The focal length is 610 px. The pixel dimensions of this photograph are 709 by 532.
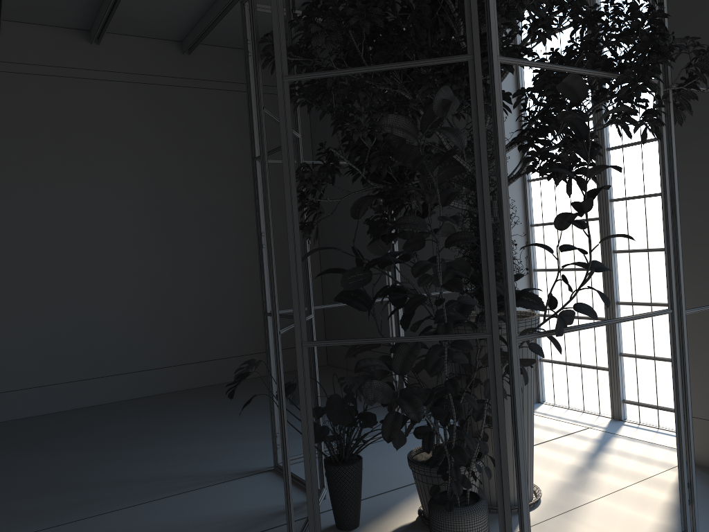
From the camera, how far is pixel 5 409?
6.60 metres

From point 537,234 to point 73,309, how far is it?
5.11m

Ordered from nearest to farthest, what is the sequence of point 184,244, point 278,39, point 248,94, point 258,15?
point 278,39
point 248,94
point 258,15
point 184,244

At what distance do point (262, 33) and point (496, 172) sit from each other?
5.98 metres

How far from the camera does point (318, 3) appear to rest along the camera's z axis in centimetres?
339

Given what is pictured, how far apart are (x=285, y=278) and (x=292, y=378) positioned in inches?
54.2

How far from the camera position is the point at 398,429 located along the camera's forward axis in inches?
104

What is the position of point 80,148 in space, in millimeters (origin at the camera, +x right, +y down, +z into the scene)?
(-3139, -1345, 7039)

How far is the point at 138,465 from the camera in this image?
4.79 meters

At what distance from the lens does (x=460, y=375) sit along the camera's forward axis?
340 cm

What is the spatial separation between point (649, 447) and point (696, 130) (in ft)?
7.24

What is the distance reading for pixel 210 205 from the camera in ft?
25.6

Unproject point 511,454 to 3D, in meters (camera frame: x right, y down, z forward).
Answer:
(0.89, 1.06, 3.48)

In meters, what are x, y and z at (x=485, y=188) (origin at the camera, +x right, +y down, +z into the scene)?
(0.51, -0.31, 2.41)

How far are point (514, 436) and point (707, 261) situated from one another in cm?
222

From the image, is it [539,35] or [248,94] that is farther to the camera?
[248,94]

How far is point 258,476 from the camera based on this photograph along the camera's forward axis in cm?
435

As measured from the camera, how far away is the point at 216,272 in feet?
25.7

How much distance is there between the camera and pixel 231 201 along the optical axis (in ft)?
26.1

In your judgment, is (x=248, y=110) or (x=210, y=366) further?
(x=210, y=366)

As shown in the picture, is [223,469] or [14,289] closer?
[223,469]

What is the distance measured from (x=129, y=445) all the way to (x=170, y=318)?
94.1 inches

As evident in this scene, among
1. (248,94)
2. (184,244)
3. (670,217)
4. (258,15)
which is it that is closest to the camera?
(670,217)
